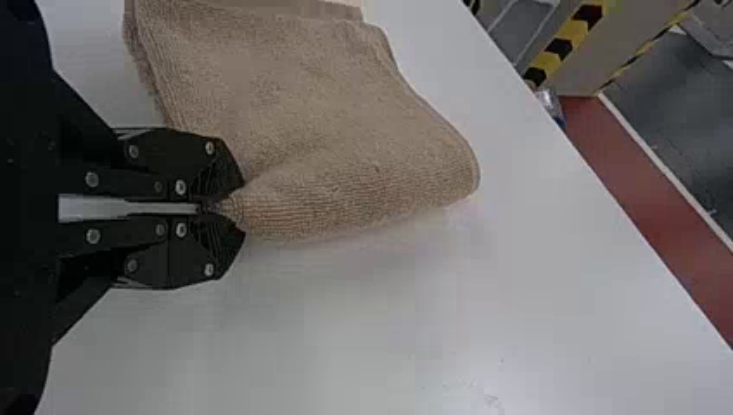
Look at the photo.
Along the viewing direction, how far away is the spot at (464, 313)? 10 in, roughly.
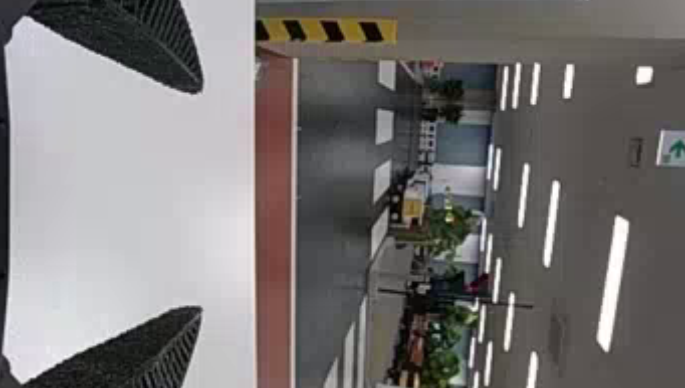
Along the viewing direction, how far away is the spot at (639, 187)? 136 in, roughly.
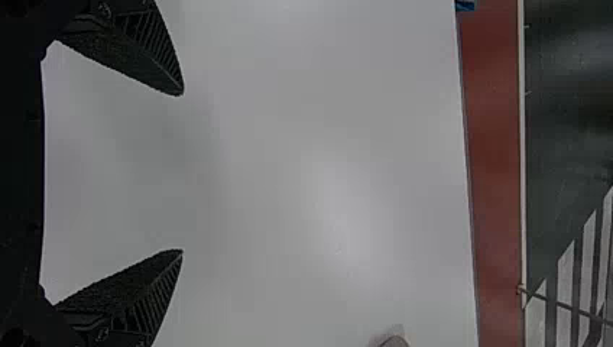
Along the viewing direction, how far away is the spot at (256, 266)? 11 in, roughly.
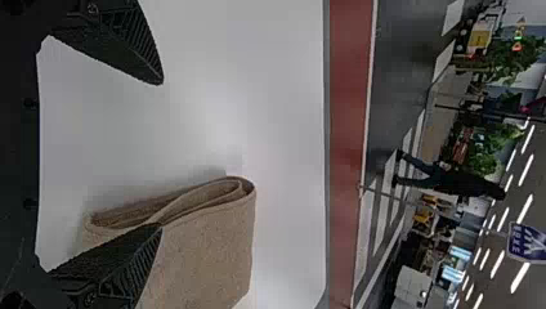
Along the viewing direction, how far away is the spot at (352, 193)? 134 in, roughly.
